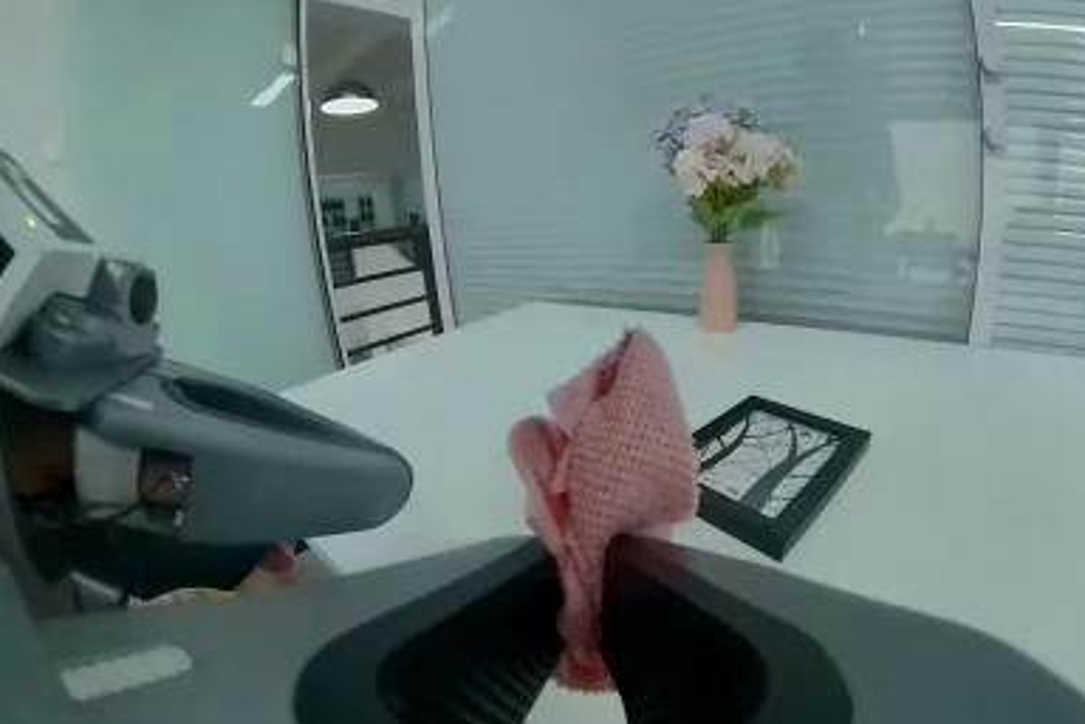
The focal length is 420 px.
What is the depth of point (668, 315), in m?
0.699
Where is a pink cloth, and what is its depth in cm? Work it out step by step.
Pixel: (614, 468)
Edge pixels: (531, 528), (697, 492)
Apparent size = √((697 - 531)² + (528 - 492)²) = 170 px
Physical size ≈ 4.3 cm
Distance from the camera = focal length · physical size / apparent size = 420 · 4.3 / 170 = 10.6 cm
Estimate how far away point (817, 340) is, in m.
0.529
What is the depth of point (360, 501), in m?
0.122
